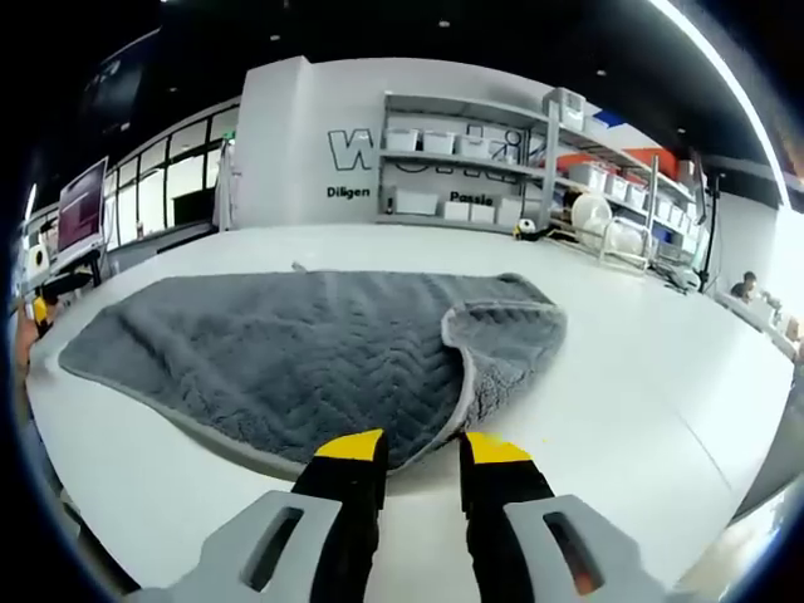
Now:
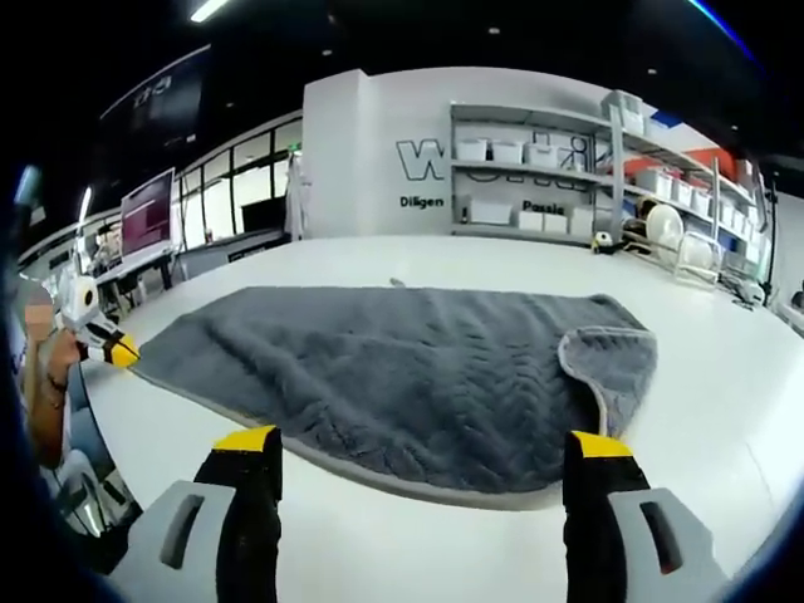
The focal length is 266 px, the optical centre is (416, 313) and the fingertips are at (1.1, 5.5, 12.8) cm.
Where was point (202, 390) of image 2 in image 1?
[114, 374]
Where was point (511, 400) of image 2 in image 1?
[380, 374]
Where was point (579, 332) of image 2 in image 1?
[468, 305]
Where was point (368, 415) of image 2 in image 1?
[235, 387]
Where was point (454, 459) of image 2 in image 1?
[308, 433]
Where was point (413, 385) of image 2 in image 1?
[282, 360]
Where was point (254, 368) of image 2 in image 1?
[153, 352]
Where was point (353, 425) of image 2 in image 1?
[217, 391]
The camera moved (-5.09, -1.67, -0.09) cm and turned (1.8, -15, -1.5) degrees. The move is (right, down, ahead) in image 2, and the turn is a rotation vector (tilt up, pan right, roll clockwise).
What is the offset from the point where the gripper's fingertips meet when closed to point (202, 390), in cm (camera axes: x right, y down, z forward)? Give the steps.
Same point in image 1: (114, 374)
Lens distortion: too large to triangulate
Depth by eye: about 18.5 cm
Right of the camera: about -20.5 cm
Down from the camera: about 7.4 cm
From the fingertips = (right, down, depth) - fingertips = (-20.5, 7.4, 18.5) - (1.1, 5.5, 12.8) = (-21.6, 1.9, 5.7) cm
Between the fingers? no
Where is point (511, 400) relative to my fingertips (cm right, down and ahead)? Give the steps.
Same point in image 1: (380, 374)
Lens distortion: too large to triangulate
Depth by eye: about 18.4 cm
Right of the camera: about 7.2 cm
Down from the camera: about 6.6 cm
From the fingertips = (right, down, depth) - fingertips = (7.2, 6.6, 18.4) - (1.1, 5.5, 12.8) = (6.1, 1.1, 5.6) cm
Between the fingers? no
